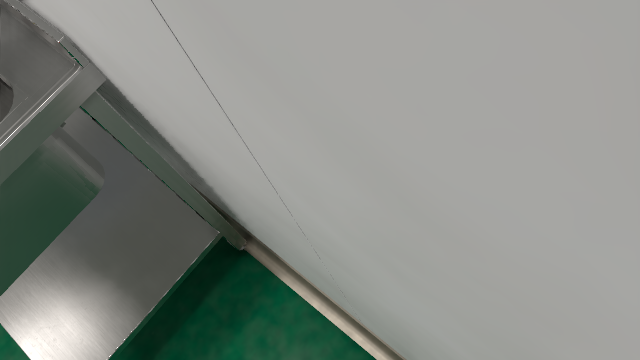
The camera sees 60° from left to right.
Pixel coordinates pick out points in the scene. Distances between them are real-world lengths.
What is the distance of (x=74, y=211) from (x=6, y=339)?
0.877 metres

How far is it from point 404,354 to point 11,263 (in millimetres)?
836

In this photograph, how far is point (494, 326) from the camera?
39.6 centimetres

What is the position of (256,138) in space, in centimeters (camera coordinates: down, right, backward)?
(-3.3, -5.0, -43.8)

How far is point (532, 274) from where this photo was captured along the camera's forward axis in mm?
255

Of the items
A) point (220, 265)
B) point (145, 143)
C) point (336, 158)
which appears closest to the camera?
point (336, 158)

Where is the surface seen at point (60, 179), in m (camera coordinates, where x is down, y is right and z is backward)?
(-0.001, -0.447, -0.948)

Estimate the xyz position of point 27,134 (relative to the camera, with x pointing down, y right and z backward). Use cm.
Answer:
(-6.6, -42.1, -79.3)

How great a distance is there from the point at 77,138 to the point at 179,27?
1450 millimetres

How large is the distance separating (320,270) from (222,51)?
0.736 meters

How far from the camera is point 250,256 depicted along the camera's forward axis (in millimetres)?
1604

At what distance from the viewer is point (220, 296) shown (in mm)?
1572

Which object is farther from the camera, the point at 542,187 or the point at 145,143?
the point at 145,143

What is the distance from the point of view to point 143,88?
0.658 meters

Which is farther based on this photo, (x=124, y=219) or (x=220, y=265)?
(x=220, y=265)

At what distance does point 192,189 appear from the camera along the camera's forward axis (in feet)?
4.013

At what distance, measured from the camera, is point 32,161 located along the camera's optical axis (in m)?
0.877

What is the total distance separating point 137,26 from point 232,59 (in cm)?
13.9

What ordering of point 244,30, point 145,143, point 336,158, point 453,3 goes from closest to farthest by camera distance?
point 453,3
point 244,30
point 336,158
point 145,143

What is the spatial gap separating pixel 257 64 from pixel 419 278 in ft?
0.783

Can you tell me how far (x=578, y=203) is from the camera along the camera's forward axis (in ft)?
0.570

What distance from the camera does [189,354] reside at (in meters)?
1.522

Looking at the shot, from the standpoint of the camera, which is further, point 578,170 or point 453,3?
point 578,170
